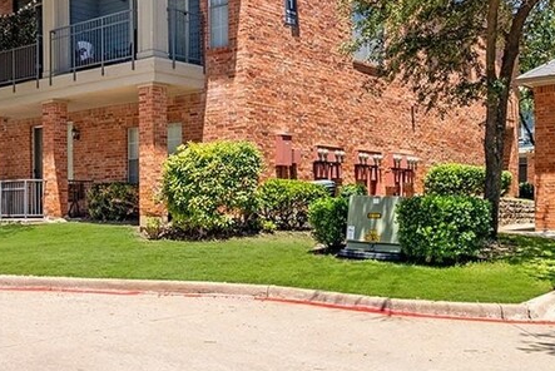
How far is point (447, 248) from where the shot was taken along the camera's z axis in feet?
37.9

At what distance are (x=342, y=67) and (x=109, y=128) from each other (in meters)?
6.19

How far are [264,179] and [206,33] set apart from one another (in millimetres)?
3631

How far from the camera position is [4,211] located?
63.5 ft

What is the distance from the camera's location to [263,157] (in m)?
16.7

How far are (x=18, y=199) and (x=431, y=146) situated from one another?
40.2ft

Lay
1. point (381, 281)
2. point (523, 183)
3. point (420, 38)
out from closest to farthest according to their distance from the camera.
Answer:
point (381, 281) → point (420, 38) → point (523, 183)

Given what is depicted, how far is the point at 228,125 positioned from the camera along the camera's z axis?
16352 mm

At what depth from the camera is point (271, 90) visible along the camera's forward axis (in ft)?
55.8

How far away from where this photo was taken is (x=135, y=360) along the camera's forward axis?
6502mm

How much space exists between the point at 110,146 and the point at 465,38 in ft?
29.6

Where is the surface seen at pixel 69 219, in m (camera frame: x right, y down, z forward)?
(-5.25, 0.87, 18.38)

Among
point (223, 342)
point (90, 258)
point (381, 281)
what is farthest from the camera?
point (90, 258)

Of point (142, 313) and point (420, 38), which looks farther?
point (420, 38)

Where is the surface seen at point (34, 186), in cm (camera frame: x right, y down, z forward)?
(-647, 3, 1924)

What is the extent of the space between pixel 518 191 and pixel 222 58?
17.6m

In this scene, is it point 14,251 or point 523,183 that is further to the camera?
point 523,183

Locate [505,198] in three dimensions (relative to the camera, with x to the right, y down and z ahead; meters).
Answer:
(6.61, 0.34, 23.58)

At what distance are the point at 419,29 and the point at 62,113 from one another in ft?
28.7

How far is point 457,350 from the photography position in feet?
24.3

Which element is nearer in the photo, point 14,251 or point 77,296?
point 77,296

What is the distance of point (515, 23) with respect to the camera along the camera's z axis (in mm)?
13194

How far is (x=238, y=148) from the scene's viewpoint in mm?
15021
